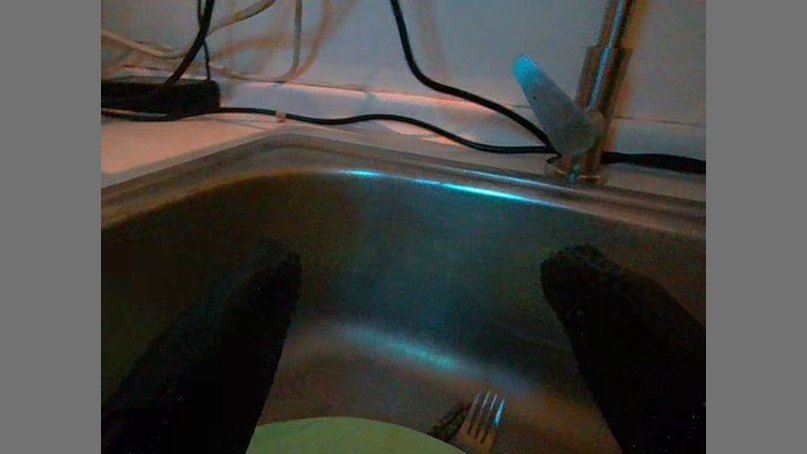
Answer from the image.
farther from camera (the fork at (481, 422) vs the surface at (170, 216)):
the fork at (481, 422)
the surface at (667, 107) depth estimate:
11.2 inches
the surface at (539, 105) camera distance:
9.5 inches
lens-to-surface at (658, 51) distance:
10.6 inches
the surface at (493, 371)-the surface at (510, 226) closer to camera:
the surface at (510, 226)
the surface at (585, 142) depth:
9.6 inches
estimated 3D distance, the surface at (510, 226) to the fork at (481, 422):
5.9 inches
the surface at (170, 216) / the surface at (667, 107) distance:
14.1 inches
